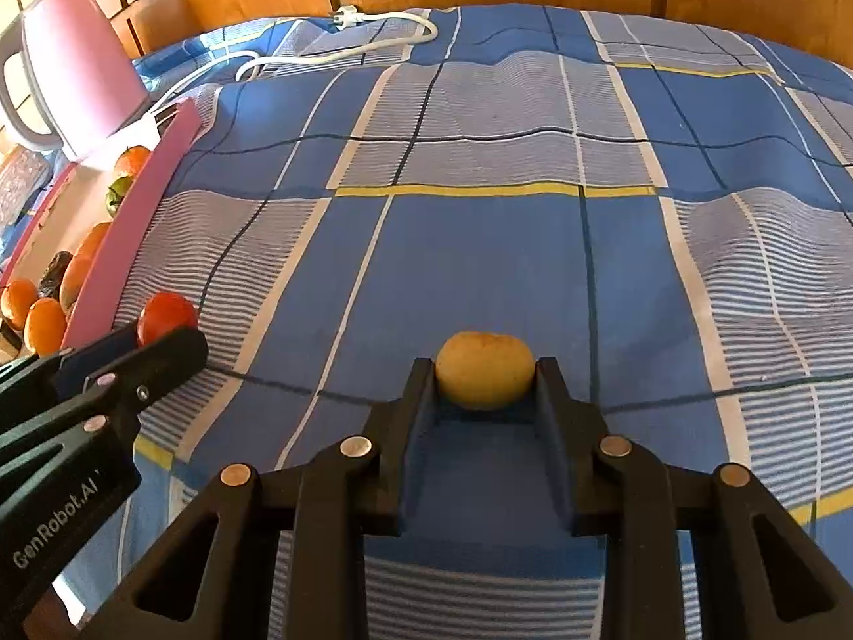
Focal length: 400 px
Compared with the round yellow-brown fruit at column 483, row 370, the blue plaid cloth at column 742, row 261 sits to the right in the photo.
In image terms, the vertical direction the blue plaid cloth at column 742, row 261 must move to reach the round yellow-brown fruit at column 483, row 370 is down.
